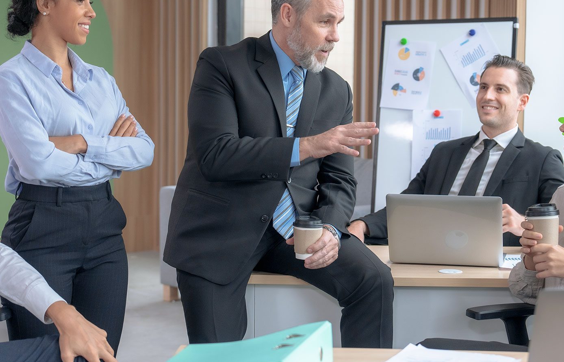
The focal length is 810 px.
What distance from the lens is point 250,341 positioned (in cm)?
144

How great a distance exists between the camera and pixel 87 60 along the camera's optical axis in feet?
21.4

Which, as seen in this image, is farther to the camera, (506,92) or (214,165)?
(506,92)

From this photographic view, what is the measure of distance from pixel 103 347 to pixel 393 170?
264cm

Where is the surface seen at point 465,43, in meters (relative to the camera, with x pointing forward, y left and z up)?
(4.02, -0.92, 0.69)

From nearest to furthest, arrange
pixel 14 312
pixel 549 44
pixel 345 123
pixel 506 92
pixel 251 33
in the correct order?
pixel 14 312 < pixel 345 123 < pixel 506 92 < pixel 549 44 < pixel 251 33

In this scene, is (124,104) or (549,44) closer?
(124,104)

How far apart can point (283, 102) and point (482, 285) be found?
0.82 meters

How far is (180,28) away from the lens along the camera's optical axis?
675cm

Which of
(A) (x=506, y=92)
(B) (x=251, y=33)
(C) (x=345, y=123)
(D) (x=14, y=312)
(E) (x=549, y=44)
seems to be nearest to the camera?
(D) (x=14, y=312)

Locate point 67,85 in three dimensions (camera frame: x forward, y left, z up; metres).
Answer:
(2.61, 0.69, 0.31)

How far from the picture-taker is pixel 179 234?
97.7 inches

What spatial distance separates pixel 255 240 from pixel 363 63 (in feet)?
10.5

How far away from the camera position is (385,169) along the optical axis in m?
4.27

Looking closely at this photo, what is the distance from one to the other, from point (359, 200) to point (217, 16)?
230 centimetres

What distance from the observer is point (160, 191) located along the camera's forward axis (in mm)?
5423

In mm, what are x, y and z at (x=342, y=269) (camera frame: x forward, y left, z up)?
(2403, -180, -262)

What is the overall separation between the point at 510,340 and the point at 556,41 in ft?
7.09

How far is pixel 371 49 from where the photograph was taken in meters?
5.35

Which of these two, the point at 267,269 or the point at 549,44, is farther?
the point at 549,44

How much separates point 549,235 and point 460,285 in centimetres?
45

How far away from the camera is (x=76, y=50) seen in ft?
21.1

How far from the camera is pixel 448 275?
240 cm
